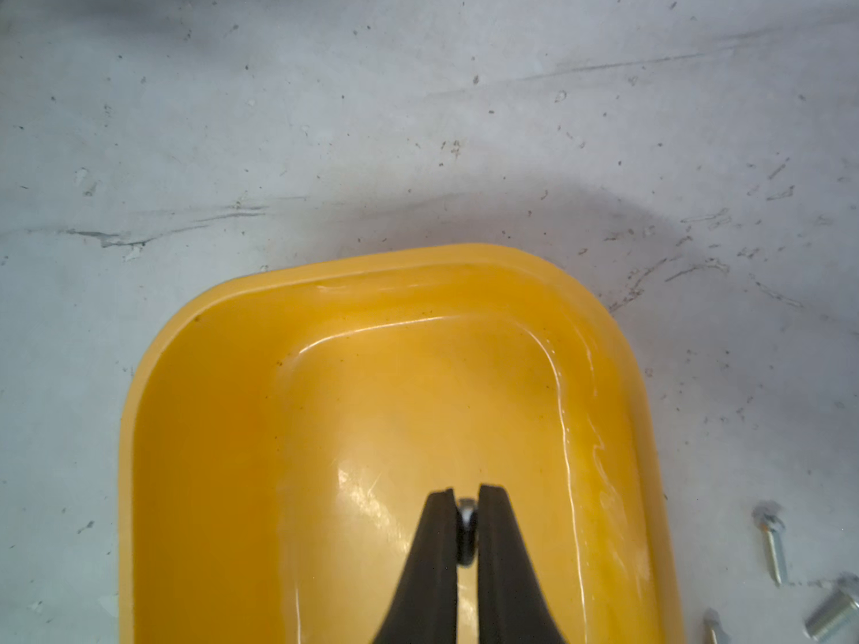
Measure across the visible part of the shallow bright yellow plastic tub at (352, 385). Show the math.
Real size ~ 16.4 cm
Edge pixels: (120, 444), (653, 444)
Size in pixels = 653 - 120 = 533 px
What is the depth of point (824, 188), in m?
0.168
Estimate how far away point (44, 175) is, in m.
0.217
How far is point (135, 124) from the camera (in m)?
0.213
